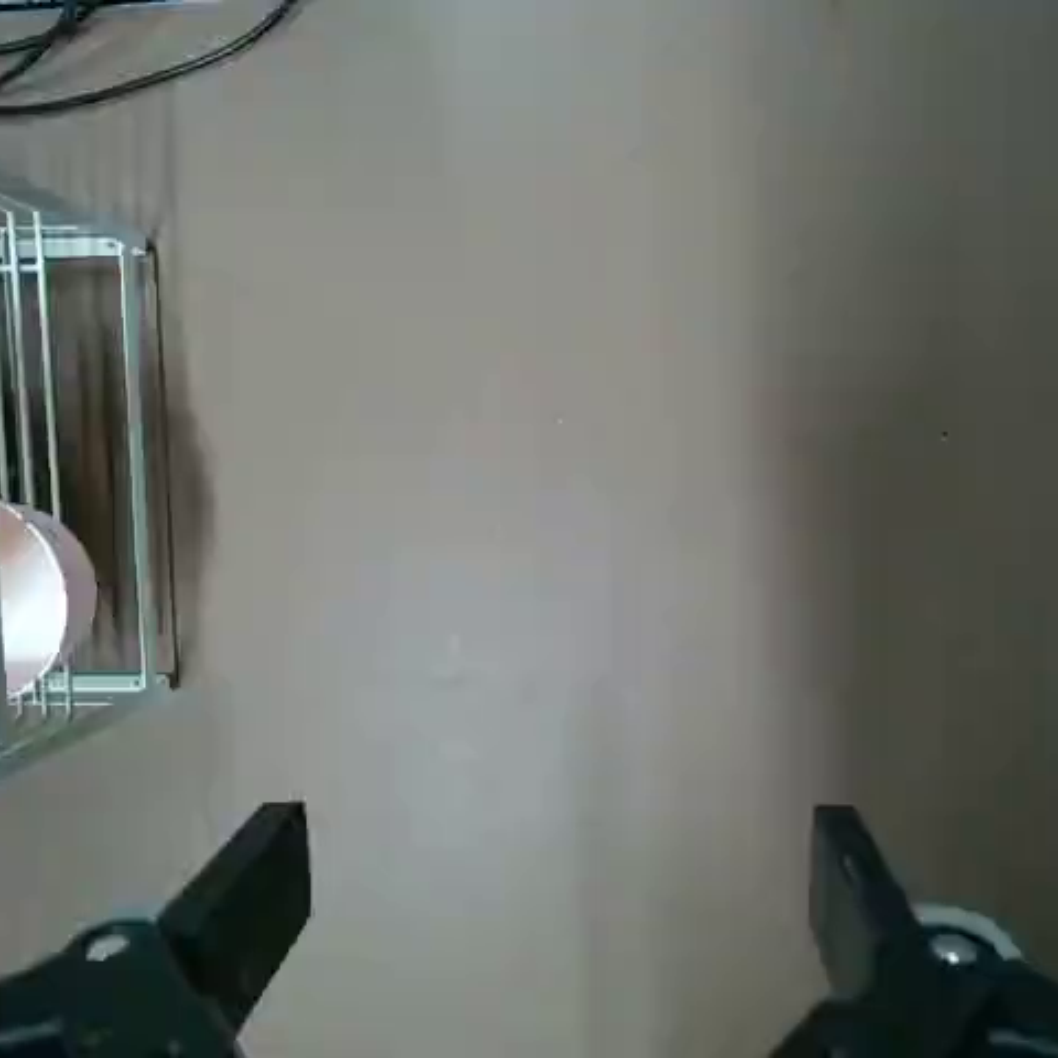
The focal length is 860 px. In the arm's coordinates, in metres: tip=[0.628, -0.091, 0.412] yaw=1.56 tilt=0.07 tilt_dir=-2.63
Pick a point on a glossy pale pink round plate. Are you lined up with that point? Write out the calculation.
Glossy pale pink round plate: pixel (45, 611)
Spot straight below the gripper: (631, 578)
Gap right in the image ~ -0.314 m
Gap up in the image ~ -0.004 m
Image right, in the arm's axes = (cos(yaw), sin(yaw)) = (cos(1.56), sin(1.56)) = (0.011, 1.000)
Image up, in the arm's axes = (-sin(yaw), cos(yaw)) = (-1.000, 0.011)
Move = gap right * image right + gap up * image up = -0.314 * (0.011, 1.000) + (-0.004) * (-1.000, 0.011) = (0.001, -0.314) m
Goal = tip + move = (0.628, -0.091) + (0.001, -0.314) = (0.629, -0.405) m
Distance to move = sqrt(0.001**2 + (-0.314)**2) = 0.314 m
Lined up (within 0.02 m)? 0.314 >= 0.02, so no
